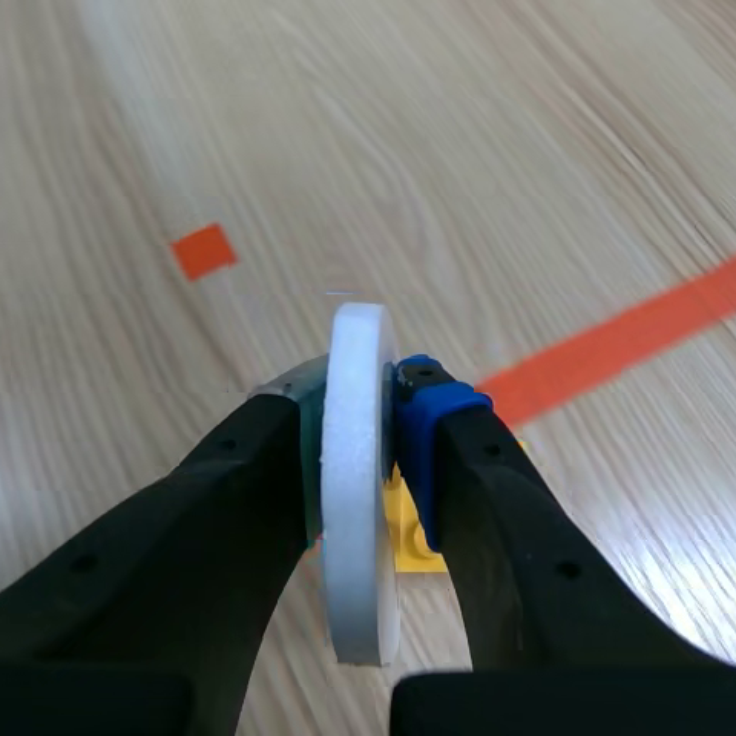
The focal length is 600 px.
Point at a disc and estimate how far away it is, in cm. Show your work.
Location: (359, 492)
Edge pixels: (355, 302), (361, 662)
Size in the image = √((361 − 355)² + (662 − 302)²) = 360 px
True size ≈ 5.9 cm
Depth = focal length × true size / size in the image = 600 × 5.9 / 360 = 9.8 cm
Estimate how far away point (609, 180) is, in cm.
25.2
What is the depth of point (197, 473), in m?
0.083
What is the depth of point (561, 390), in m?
0.213
